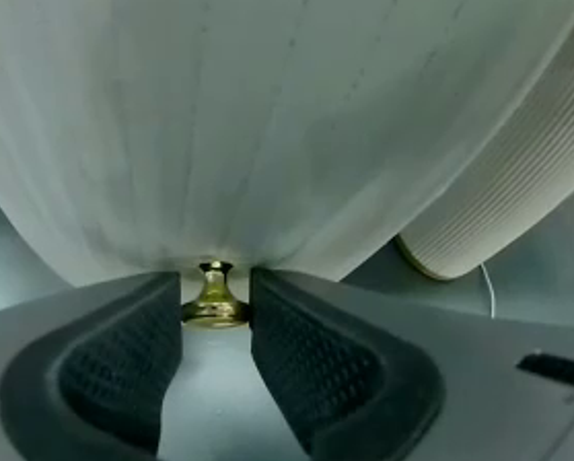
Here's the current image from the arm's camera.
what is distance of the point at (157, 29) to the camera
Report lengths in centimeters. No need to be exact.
Its depth is about 5 cm.

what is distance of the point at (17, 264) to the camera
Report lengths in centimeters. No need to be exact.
Its depth is about 57 cm.

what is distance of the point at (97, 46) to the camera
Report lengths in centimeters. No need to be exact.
Its depth is about 5 cm.

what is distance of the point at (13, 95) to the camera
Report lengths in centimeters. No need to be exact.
Its depth is about 6 cm.

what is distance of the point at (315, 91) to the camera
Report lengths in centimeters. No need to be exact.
Its depth is about 7 cm.

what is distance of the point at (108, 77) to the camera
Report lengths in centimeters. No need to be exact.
Its depth is about 6 cm.

